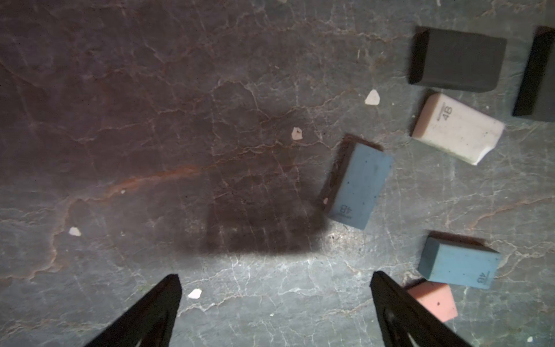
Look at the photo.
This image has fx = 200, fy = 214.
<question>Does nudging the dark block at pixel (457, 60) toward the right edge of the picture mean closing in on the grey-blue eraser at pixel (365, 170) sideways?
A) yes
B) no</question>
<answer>B</answer>
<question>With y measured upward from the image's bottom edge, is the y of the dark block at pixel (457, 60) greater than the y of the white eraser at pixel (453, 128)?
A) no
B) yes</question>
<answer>B</answer>
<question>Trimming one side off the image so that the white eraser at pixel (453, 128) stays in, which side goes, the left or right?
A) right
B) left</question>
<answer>B</answer>
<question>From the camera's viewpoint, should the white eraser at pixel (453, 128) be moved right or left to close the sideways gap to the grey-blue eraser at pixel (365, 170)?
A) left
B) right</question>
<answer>A</answer>
